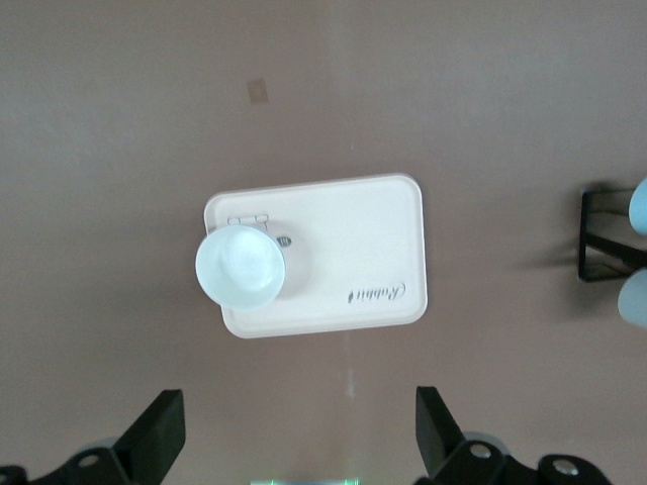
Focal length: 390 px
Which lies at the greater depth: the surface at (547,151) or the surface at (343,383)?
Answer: the surface at (343,383)
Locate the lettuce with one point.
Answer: not in view
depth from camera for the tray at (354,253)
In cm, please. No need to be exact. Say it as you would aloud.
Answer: fifty-seven centimetres
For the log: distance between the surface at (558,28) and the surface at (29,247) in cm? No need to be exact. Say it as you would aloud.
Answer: seventy-nine centimetres
